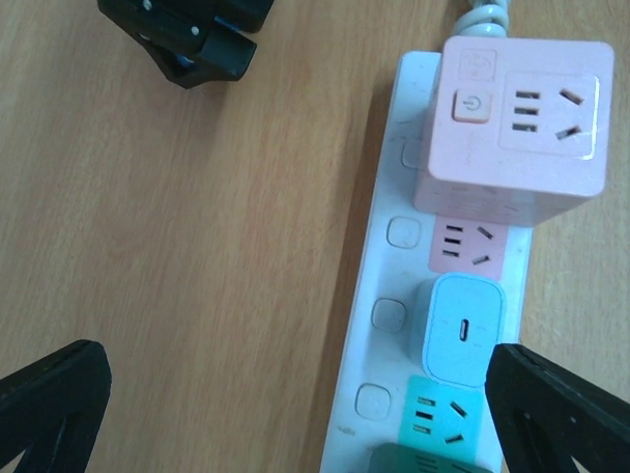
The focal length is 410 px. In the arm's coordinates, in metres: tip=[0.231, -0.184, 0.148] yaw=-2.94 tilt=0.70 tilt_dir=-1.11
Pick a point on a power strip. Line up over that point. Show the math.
Power strip: at (392, 276)
Where the gripper would land: (346, 337)
Offset right in the image ≈ 0.023 m
Offset up in the image ≈ 0.030 m
Image right, in the arm's axes = (cos(yaw), sin(yaw)) = (cos(-2.94), sin(-2.94)) = (-0.980, -0.200)
Image up, in the arm's axes = (-sin(yaw), cos(yaw)) = (0.200, -0.980)
Move = offset right * image right + offset up * image up = 0.023 * (-0.980, -0.200) + 0.030 * (0.200, -0.980) = (-0.017, -0.034) m
New position = tip + move = (0.231, -0.184) + (-0.017, -0.034) = (0.214, -0.218) m
Length of the move = sqrt((-0.017)^2 + (-0.034)^2) = 0.038 m
Lined up to begin with (within 0.02 m)? 0.038 >= 0.02, so no
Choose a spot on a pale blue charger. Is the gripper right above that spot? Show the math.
Pale blue charger: at (464, 331)
Where the gripper would land: (346, 337)
Offset right in the image ≈ 0.049 m
Offset up in the image ≈ 0.005 m
Image right, in the arm's axes = (cos(yaw), sin(yaw)) = (cos(-2.94), sin(-2.94)) = (-0.980, -0.200)
Image up, in the arm's axes = (-sin(yaw), cos(yaw)) = (0.200, -0.980)
Move = offset right * image right + offset up * image up = 0.049 * (-0.980, -0.200) + 0.005 * (0.200, -0.980) = (-0.047, -0.015) m
New position = tip + move = (0.231, -0.184) + (-0.047, -0.015) = (0.184, -0.199) m
Length of the move = sqrt((-0.047)^2 + (-0.015)^2) = 0.049 m
Lined up (within 0.02 m)? 0.049 >= 0.02, so no
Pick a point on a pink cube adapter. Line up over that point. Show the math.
Pink cube adapter: at (516, 131)
Where the gripper would land: (346, 337)
Offset right in the image ≈ 0.070 m
Offset up in the image ≈ 0.076 m
Image right, in the arm's axes = (cos(yaw), sin(yaw)) = (cos(-2.94), sin(-2.94)) = (-0.980, -0.200)
Image up, in the arm's axes = (-sin(yaw), cos(yaw)) = (0.200, -0.980)
Move = offset right * image right + offset up * image up = 0.070 * (-0.980, -0.200) + 0.076 * (0.200, -0.980) = (-0.053, -0.088) m
New position = tip + move = (0.231, -0.184) + (-0.053, -0.088) = (0.178, -0.272) m
Length of the move = sqrt((-0.053)^2 + (-0.088)^2) = 0.103 m
Lined up to begin with (within 0.02 m)? 0.103 >= 0.02, so no
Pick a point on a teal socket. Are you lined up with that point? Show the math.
Teal socket: at (433, 416)
Where the gripper would land: (346, 337)
Offset right in the image ≈ 0.040 m
Offset up in the image ≈ -0.035 m
Image right, in the arm's axes = (cos(yaw), sin(yaw)) = (cos(-2.94), sin(-2.94)) = (-0.980, -0.200)
Image up, in the arm's axes = (-sin(yaw), cos(yaw)) = (0.200, -0.980)
Move = offset right * image right + offset up * image up = 0.040 * (-0.980, -0.200) + (-0.035) * (0.200, -0.980) = (-0.046, 0.026) m
New position = tip + move = (0.231, -0.184) + (-0.046, 0.026) = (0.185, -0.158) m
Length of the move = sqrt((-0.046)^2 + 0.026^2) = 0.053 m
Lined up (within 0.02 m)? 0.053 >= 0.02, so no
